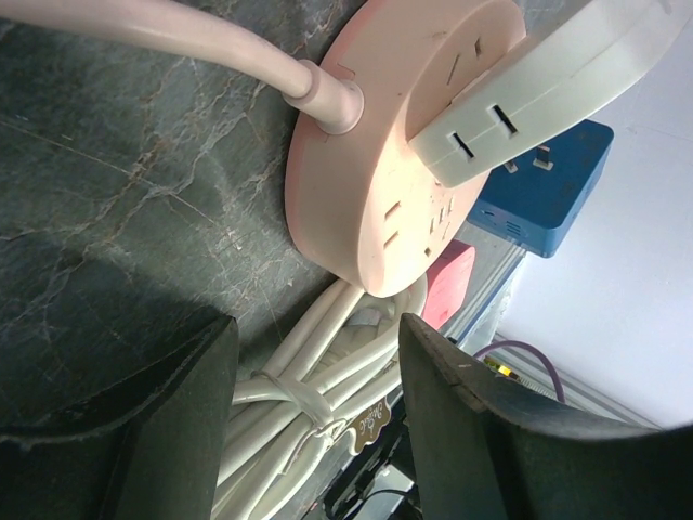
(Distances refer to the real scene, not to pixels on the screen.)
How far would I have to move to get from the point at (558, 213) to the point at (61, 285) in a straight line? 21.6 centimetres
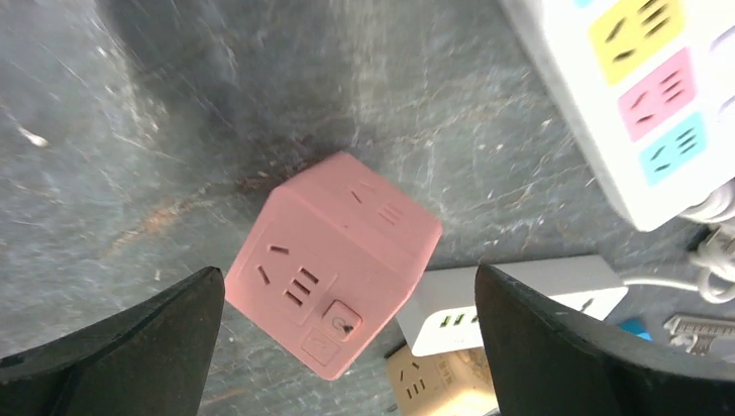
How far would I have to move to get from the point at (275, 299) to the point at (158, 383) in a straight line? 6.7 centimetres
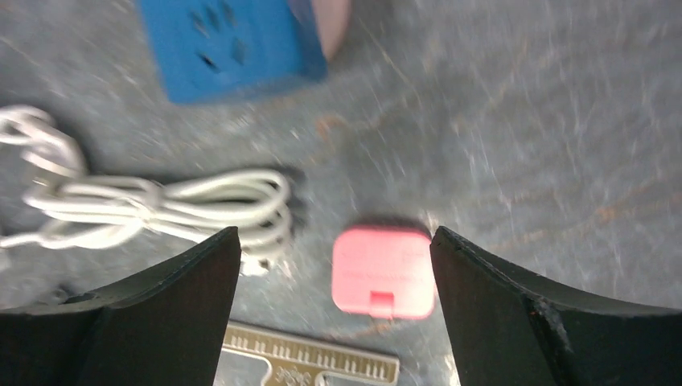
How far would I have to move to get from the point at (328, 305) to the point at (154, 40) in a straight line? 19.5 centimetres
